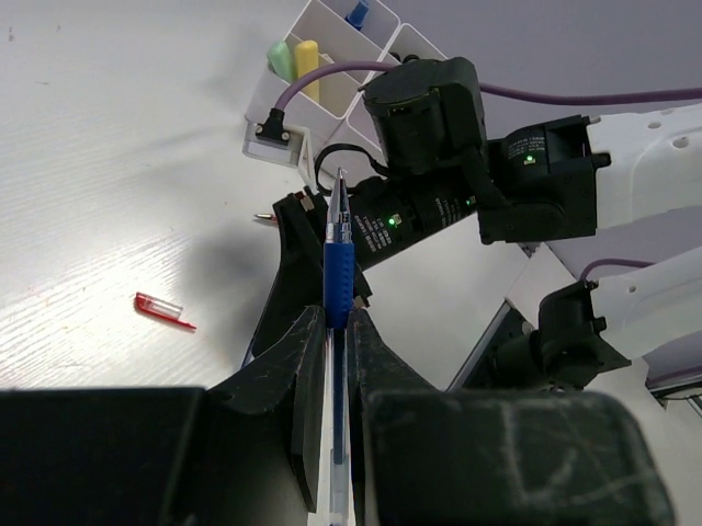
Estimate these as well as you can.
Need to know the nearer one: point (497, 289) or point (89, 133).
point (89, 133)
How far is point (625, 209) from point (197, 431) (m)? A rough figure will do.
approximately 0.30 m
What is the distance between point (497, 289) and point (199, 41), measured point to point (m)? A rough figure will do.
approximately 0.49 m
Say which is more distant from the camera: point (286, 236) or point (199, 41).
point (199, 41)
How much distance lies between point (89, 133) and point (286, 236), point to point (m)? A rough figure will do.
approximately 0.22 m
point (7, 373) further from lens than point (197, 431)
yes
